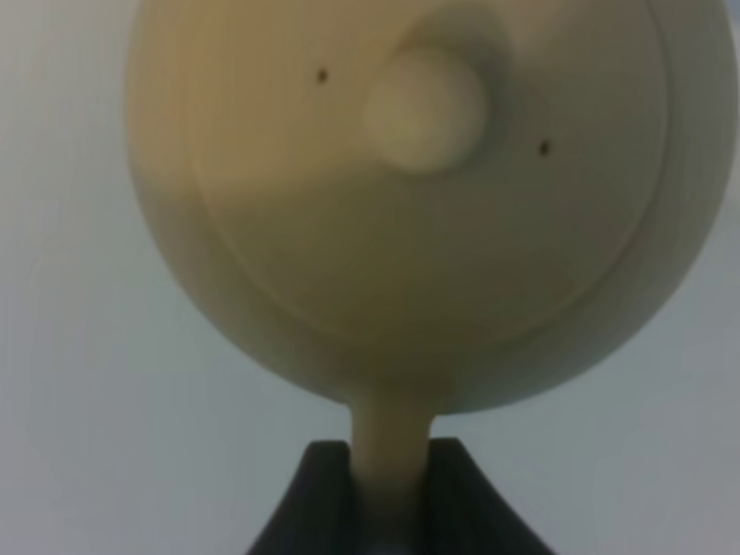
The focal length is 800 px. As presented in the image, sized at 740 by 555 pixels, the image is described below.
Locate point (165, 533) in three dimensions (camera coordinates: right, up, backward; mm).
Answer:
(-71, -89, -287)

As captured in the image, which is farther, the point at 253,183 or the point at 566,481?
the point at 566,481

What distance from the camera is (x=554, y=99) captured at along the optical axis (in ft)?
0.313

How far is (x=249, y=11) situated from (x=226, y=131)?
0.014 metres

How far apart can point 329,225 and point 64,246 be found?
0.567 feet

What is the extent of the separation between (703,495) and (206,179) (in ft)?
0.792

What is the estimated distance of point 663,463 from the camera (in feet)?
0.905

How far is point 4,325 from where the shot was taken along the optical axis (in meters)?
0.256

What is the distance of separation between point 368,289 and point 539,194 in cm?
2.4

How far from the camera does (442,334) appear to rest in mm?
101

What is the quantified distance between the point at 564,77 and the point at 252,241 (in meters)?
0.042

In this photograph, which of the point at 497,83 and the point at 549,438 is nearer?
the point at 497,83

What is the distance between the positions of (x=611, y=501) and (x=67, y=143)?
0.696 feet

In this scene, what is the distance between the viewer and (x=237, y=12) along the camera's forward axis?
9.6 centimetres

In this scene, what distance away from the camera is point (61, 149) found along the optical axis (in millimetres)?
233

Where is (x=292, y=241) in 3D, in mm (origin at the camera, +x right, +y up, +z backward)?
(-9, 4, -99)

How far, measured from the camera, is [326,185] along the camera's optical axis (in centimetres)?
9.6

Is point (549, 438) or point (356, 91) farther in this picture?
point (549, 438)

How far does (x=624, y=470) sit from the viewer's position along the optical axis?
278 millimetres

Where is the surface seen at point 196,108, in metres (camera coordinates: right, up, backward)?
(-0.021, 0.020, -0.099)

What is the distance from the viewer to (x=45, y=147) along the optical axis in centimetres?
23.3
